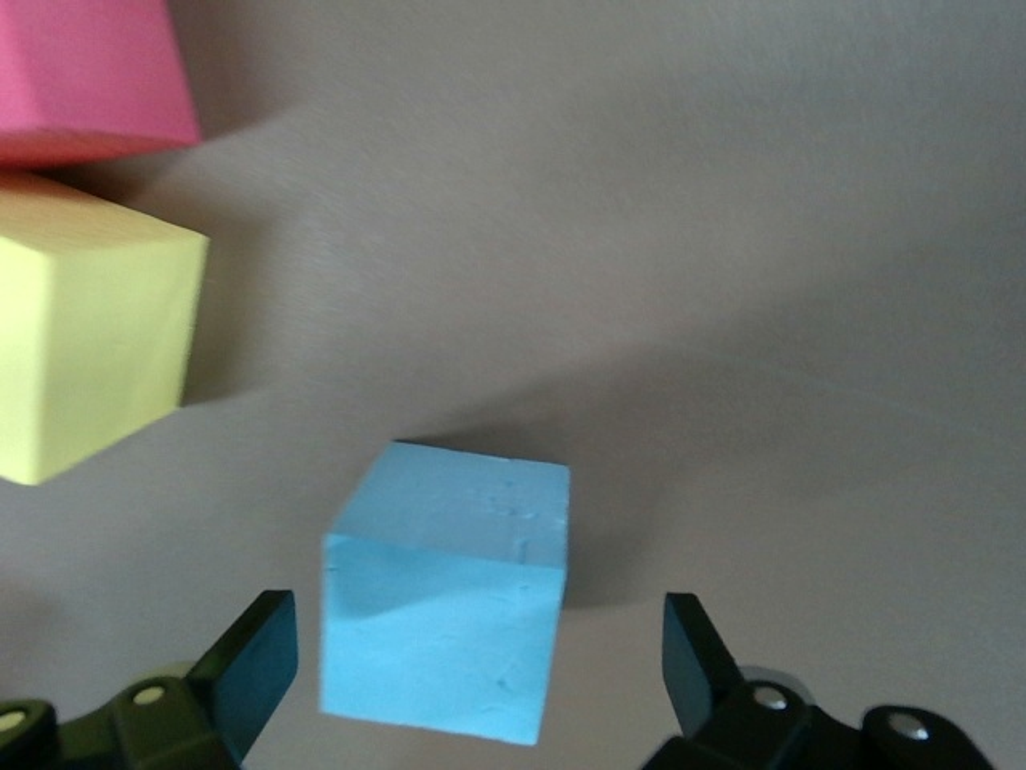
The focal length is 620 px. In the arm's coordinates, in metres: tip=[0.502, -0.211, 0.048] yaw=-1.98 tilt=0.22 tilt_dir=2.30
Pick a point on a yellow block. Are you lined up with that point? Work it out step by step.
Yellow block: at (87, 345)
Where the gripper would land: (479, 626)
Gap right in the image ≈ -0.099 m
Gap up in the image ≈ 0.075 m
Image right, in the arm's axes = (cos(yaw), sin(yaw)) = (cos(-1.98), sin(-1.98)) = (-0.398, -0.917)
Image up, in the arm's axes = (-sin(yaw), cos(yaw)) = (0.917, -0.398)
Move = gap right * image right + gap up * image up = -0.099 * (-0.398, -0.917) + 0.075 * (0.917, -0.398) = (0.108, 0.061) m
New position = tip + move = (0.502, -0.211) + (0.108, 0.061) = (0.610, -0.150) m
Length of the move = sqrt(0.108^2 + 0.061^2) = 0.124 m
Lined up (within 0.02 m)? 0.124 >= 0.02, so no
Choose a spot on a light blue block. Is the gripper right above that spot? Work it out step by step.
Light blue block: at (449, 602)
Where the gripper would land: (479, 626)
Gap right in the image ≈ -0.006 m
Gap up in the image ≈ 0.013 m
Image right, in the arm's axes = (cos(yaw), sin(yaw)) = (cos(-1.98), sin(-1.98)) = (-0.398, -0.917)
Image up, in the arm's axes = (-sin(yaw), cos(yaw)) = (0.917, -0.398)
Move = gap right * image right + gap up * image up = -0.006 * (-0.398, -0.917) + 0.013 * (0.917, -0.398) = (0.014, 0.000) m
New position = tip + move = (0.502, -0.211) + (0.014, 0.000) = (0.516, -0.211) m
Length of the move = sqrt(0.014^2 + 0.000^2) = 0.014 m
Lined up (within 0.02 m)? 0.014 < 0.02, so yes
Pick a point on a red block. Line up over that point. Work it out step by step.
Red block: at (87, 74)
Where the gripper would land: (479, 626)
Gap right in the image ≈ -0.087 m
Gap up in the image ≈ 0.137 m
Image right, in the arm's axes = (cos(yaw), sin(yaw)) = (cos(-1.98), sin(-1.98)) = (-0.398, -0.917)
Image up, in the arm's axes = (-sin(yaw), cos(yaw)) = (0.917, -0.398)
Move = gap right * image right + gap up * image up = -0.087 * (-0.398, -0.917) + 0.137 * (0.917, -0.398) = (0.160, 0.025) m
New position = tip + move = (0.502, -0.211) + (0.160, 0.025) = (0.662, -0.186) m
Length of the move = sqrt(0.160^2 + 0.025^2) = 0.162 m
Already lined up (within 0.02 m)? 0.162 >= 0.02, so no
